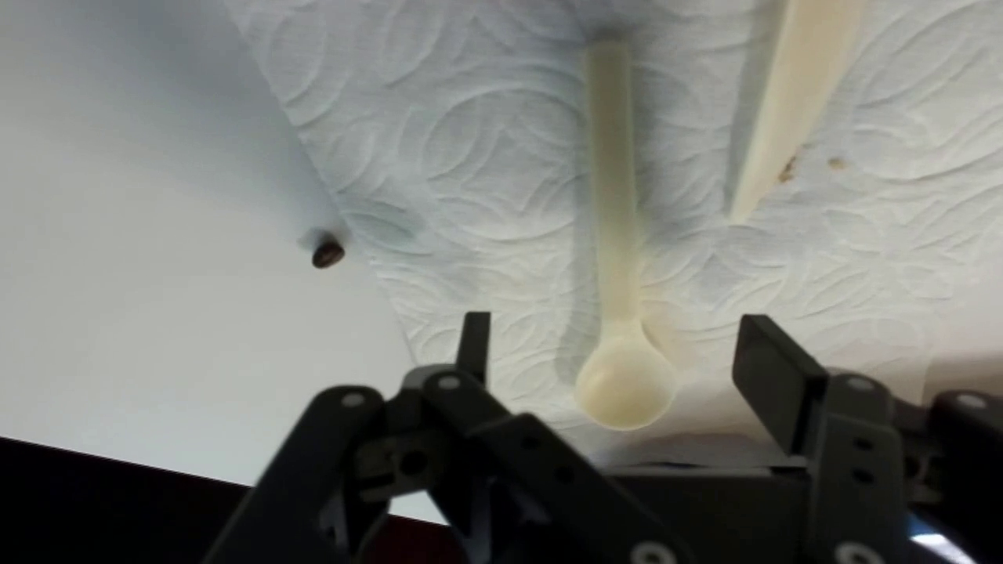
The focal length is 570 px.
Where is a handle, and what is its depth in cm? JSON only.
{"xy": [607, 57], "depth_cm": 12.2}
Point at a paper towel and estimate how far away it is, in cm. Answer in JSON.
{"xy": [426, 87], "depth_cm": 12.8}
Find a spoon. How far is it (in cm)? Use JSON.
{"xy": [624, 385], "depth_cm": 19.4}
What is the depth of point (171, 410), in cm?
23.2
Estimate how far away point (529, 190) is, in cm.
14.9
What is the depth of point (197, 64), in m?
0.12
